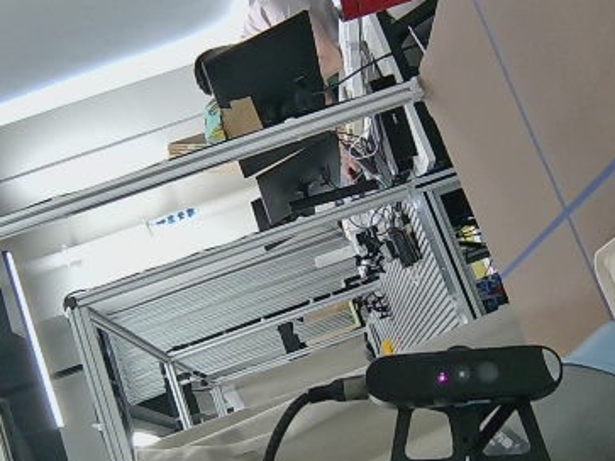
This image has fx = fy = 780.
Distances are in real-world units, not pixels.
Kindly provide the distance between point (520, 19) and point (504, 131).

approx. 0.21 m

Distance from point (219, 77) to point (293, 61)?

approx. 0.22 m

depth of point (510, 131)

approx. 1.10 m

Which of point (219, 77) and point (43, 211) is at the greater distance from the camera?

point (219, 77)

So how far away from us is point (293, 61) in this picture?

approx. 2.28 m

